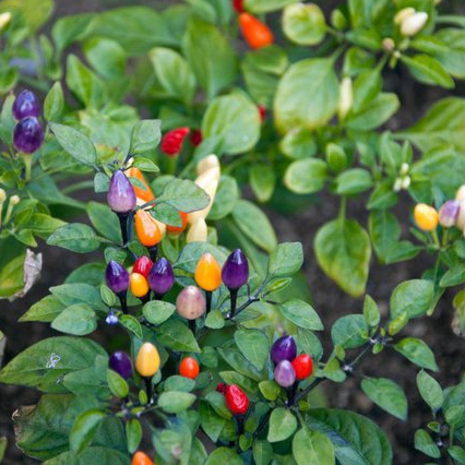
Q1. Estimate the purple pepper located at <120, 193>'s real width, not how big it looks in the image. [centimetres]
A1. Roughly 1.3 centimetres.

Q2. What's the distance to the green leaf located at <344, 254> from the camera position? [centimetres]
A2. Maybe 74.8 centimetres.

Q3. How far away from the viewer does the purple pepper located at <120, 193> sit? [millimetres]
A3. About 571 millimetres from the camera.

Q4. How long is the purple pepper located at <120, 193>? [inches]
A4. 0.8 inches.

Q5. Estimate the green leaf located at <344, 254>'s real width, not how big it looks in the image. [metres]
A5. It's about 0.033 metres across.

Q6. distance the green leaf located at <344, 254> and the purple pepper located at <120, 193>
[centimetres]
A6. Around 21.9 centimetres, point to point.

